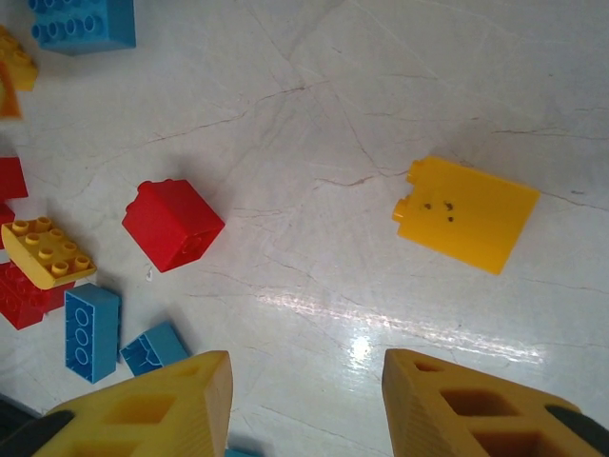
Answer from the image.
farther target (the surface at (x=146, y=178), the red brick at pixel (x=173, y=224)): the surface at (x=146, y=178)
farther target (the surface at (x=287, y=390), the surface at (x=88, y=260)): the surface at (x=88, y=260)
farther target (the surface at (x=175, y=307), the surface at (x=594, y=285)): the surface at (x=175, y=307)
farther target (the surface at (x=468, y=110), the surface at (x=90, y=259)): the surface at (x=90, y=259)
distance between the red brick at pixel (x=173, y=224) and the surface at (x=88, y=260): 12 centimeters
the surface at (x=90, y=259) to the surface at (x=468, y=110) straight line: 27 centimeters
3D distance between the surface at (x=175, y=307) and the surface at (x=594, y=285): 22 centimeters
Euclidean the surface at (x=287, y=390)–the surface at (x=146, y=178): 16 centimeters
